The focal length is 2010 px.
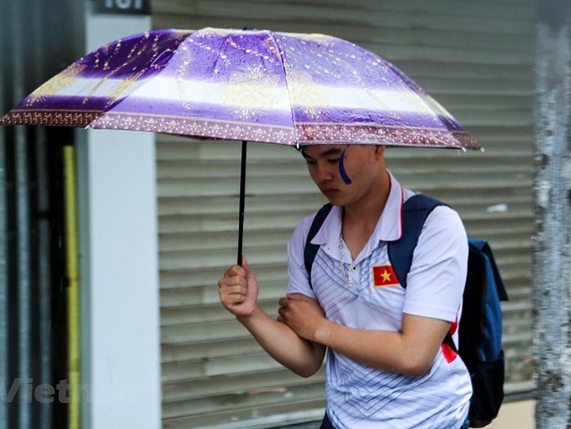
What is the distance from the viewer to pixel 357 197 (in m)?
5.52

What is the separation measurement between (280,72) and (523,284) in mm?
8450

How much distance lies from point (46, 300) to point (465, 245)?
16.4ft

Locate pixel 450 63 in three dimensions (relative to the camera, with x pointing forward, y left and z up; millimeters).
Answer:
(12752, -1049, 957)

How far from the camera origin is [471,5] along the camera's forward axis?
42.3ft

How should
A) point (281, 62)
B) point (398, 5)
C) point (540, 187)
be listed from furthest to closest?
1. point (398, 5)
2. point (281, 62)
3. point (540, 187)

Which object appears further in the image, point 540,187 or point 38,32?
point 38,32

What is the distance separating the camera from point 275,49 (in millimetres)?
5168

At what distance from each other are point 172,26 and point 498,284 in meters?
4.48

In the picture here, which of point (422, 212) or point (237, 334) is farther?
point (237, 334)

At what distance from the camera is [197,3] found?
428 inches

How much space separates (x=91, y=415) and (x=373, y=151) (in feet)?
16.5

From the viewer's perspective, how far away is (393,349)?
5286mm

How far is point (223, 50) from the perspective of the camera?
17.1ft

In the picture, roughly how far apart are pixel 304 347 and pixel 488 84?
7.52 metres

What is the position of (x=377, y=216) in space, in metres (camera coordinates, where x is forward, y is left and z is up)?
(5.67, -0.26, -0.01)

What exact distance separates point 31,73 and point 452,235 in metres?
4.92

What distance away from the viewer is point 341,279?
565cm

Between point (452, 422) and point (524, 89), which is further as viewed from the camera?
point (524, 89)

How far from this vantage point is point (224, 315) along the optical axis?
11179 millimetres

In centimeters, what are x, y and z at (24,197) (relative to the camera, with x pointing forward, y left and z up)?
(1000, 130, 9)

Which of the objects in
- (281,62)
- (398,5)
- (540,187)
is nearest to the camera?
(540,187)

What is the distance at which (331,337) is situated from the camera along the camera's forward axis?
5.50 metres
